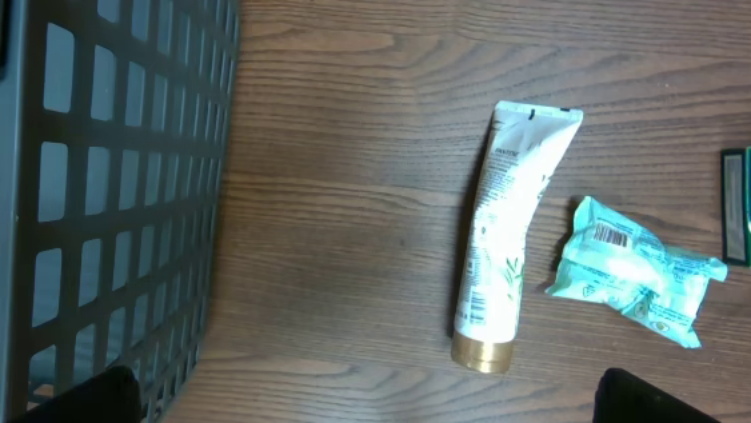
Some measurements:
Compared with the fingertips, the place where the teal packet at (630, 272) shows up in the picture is higher.
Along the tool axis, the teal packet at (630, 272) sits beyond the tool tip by 20.7 centimetres.
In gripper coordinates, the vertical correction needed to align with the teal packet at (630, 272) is 9.2 centimetres down.
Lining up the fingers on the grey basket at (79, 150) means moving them 9.9 centimetres left and 3.3 centimetres up.
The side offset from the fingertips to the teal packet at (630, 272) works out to 20.2 centimetres right.
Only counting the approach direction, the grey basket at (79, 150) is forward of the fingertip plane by 7.9 centimetres.
